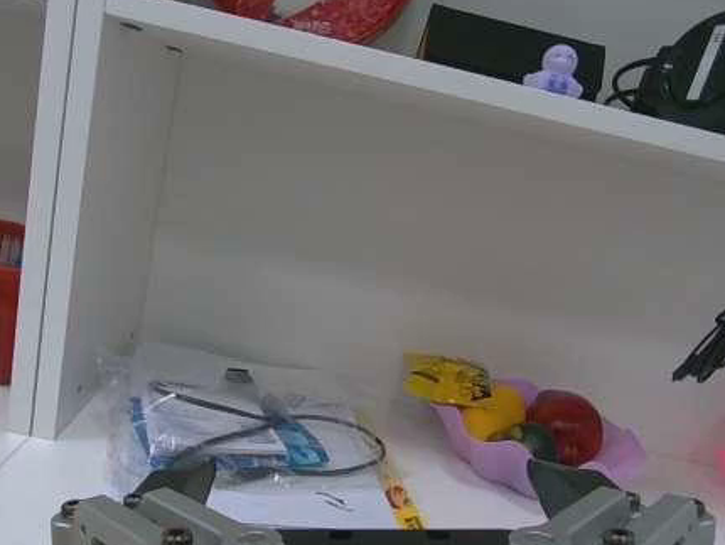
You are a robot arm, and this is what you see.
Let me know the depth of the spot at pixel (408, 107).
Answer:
26.4 in.
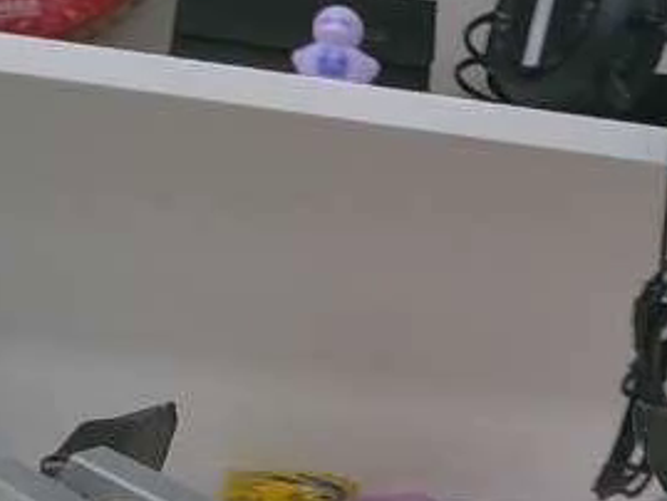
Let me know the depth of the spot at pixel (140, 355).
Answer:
27.3 in.
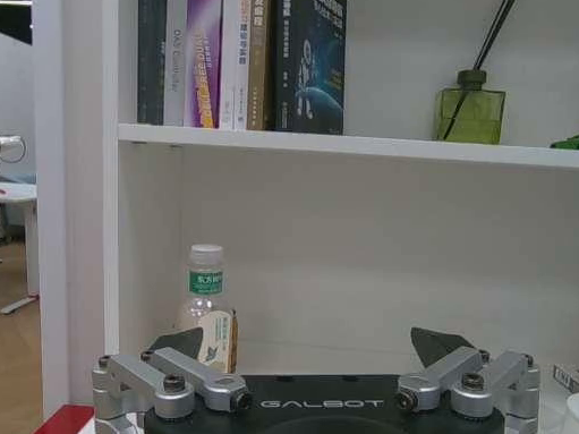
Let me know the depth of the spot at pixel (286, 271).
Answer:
28.6 in.
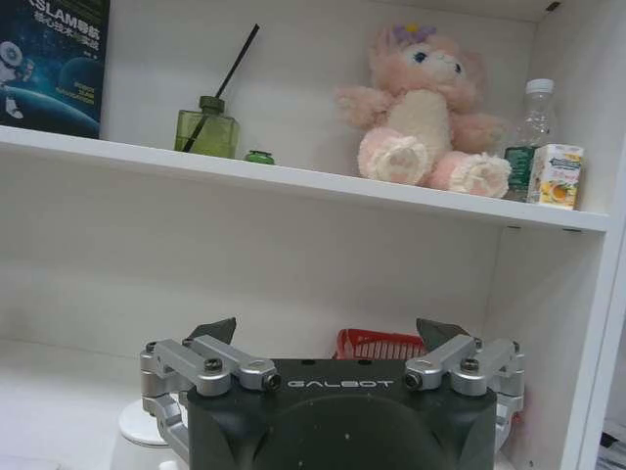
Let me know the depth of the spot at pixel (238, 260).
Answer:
25.1 in.
